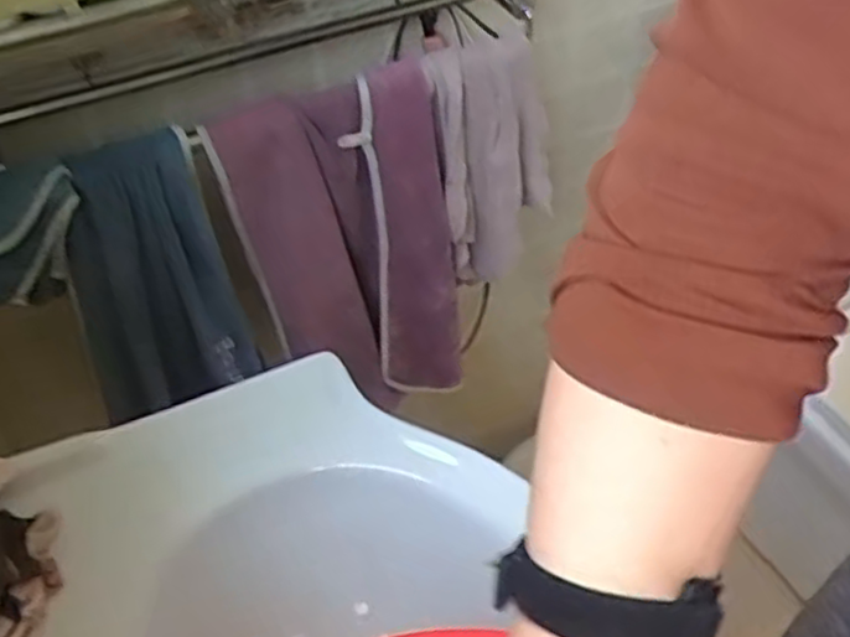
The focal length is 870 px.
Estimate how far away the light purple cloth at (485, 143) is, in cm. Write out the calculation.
Opposite edges: (467, 43), (505, 273)
True size ≈ 23.5 cm
Size in pixels = √((505 − 467)² + (273 − 43)²) = 233 px
Depth = focal length × true size / size in pixels = 870 × 23.5 / 233 = 87.7 cm
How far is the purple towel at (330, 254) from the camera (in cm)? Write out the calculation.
Opposite edges: (291, 98), (392, 408)
True size ≈ 32.9 cm
Size in pixels = √((392 − 291)² + (408 − 98)²) = 326 px
Depth = focal length × true size / size in pixels = 870 × 32.9 / 326 = 87.8 cm
